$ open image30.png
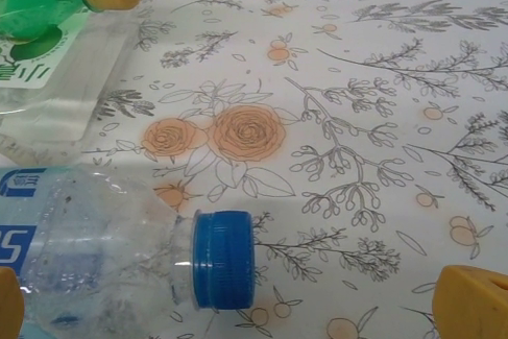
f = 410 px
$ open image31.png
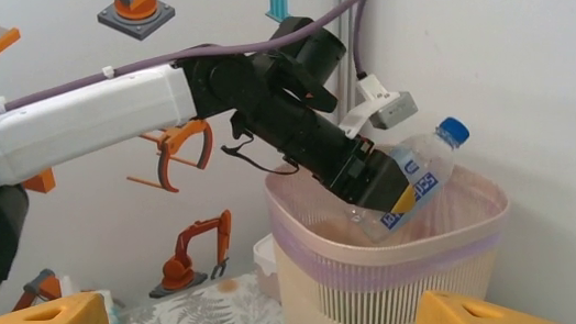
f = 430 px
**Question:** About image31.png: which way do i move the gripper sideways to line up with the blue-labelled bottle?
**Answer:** right

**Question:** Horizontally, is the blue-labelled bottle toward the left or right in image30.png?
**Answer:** left

